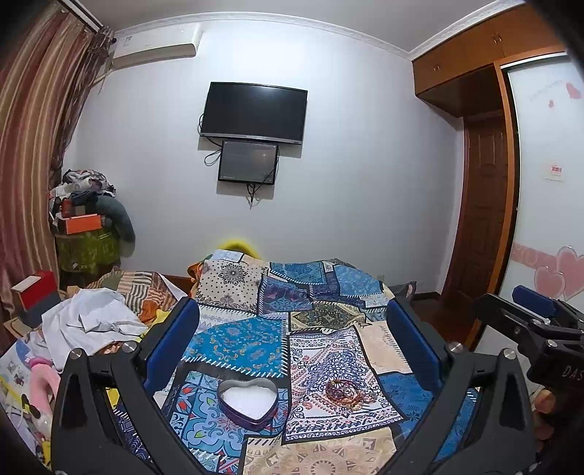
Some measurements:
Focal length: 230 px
[request] What's the distance from my viewpoint to the spot at (x=175, y=377)? I need it in m. Just the number.
[reply] 0.32
[request] Which sits further from the lens, the patchwork bedspread at (x=255, y=340) or the TV at (x=253, y=111)?
[reply] TV
[request] Tell me whether the heart-shaped purple tin at (x=247, y=402) is closer to the camera than the spot at (x=125, y=103).
[reply] yes
[request] Tell me how far it is between the TV at (x=253, y=111) and the patchwork bedspread at (x=255, y=340). I need it in m. Just the number.
[reply] 1.45
